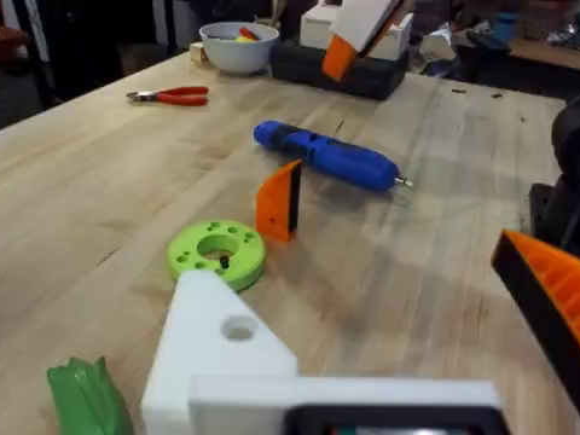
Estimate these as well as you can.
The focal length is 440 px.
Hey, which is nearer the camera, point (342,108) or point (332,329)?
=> point (332,329)
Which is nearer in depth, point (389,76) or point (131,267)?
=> point (131,267)
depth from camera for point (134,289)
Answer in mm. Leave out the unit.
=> 388
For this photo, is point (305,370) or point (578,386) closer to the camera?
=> point (578,386)
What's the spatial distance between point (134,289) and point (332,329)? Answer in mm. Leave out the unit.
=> 177
